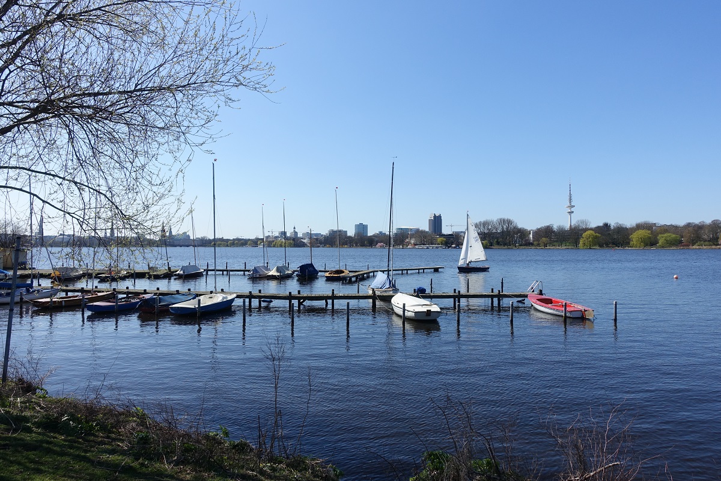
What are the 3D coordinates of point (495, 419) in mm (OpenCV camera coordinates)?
(4292, 5707, 15016)

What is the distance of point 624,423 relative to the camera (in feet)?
49.4

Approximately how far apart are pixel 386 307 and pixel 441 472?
105 ft

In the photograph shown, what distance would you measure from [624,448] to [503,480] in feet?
20.1

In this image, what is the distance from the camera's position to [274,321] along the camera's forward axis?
3494 centimetres

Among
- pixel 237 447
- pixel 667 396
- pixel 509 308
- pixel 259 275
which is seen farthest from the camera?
pixel 259 275

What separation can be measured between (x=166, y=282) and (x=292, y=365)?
52.4 m

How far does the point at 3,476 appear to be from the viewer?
669 cm

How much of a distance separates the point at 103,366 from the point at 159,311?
16.3 metres

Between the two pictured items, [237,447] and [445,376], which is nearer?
[237,447]

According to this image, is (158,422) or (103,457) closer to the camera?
(103,457)

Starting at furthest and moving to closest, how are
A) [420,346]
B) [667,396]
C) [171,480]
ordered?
[420,346] → [667,396] → [171,480]

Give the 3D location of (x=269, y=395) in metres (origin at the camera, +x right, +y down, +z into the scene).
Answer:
(-3.32, 5.67, 17.23)

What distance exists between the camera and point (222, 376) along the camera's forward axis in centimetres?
2006

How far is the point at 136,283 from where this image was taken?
214 feet

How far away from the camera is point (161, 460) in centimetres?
829

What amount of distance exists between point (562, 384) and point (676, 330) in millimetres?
16804

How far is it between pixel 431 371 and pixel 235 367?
29.3 feet

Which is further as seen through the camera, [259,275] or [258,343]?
[259,275]

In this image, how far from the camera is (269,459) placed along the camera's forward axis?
940 cm

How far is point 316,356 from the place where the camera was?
77.4ft

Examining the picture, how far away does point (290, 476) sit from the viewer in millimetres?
8695

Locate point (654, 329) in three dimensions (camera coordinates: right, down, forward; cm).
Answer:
(1919, 583, 3086)
